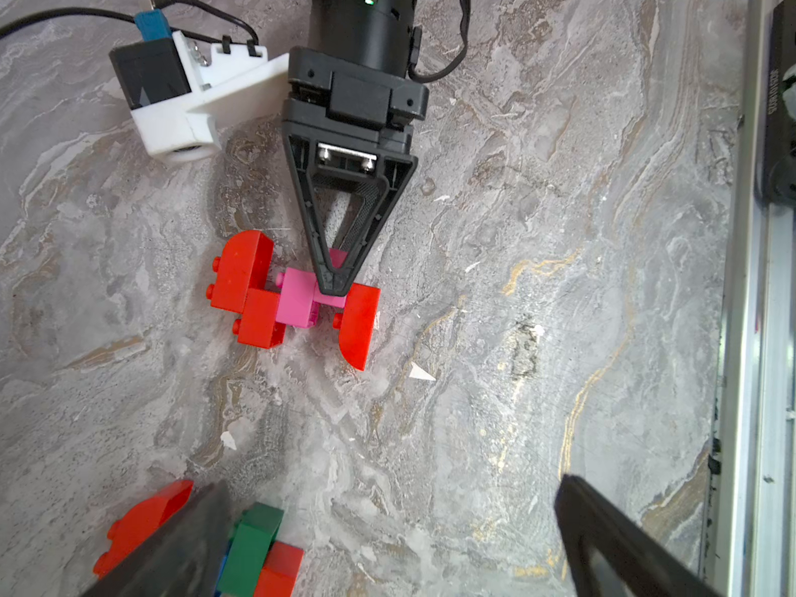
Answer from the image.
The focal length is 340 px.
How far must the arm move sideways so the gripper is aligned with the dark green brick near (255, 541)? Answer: 7.4cm left, more or less.
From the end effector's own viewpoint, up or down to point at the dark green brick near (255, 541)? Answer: Camera frame says down.
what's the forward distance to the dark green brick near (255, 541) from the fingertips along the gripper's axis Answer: 4.5cm.
